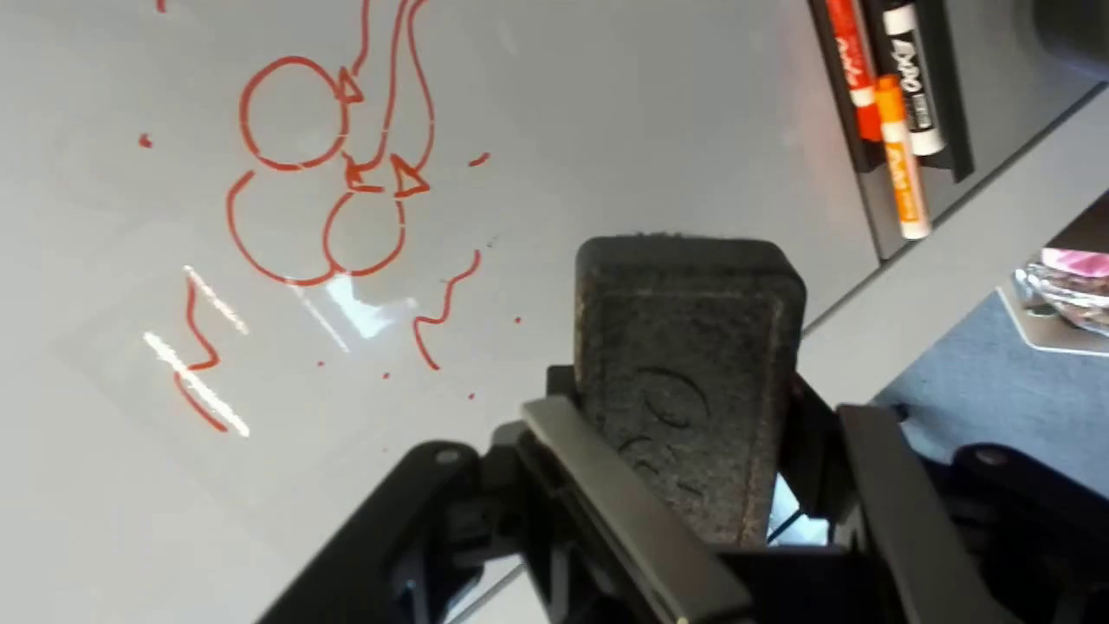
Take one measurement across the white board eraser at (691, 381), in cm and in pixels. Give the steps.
Physical span ≈ 4.9 cm
Opposite edges: (575, 358), (789, 402)
Span in pixels = √((789 - 575)² + (402 - 358)²) = 218 px
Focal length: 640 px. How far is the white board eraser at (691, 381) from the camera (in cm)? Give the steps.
Distance from the camera = focal length · physical span / span in pixels = 640 · 4.9 / 218 = 14.4 cm
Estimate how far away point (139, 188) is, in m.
0.287
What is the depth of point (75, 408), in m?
0.298
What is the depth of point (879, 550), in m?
0.088
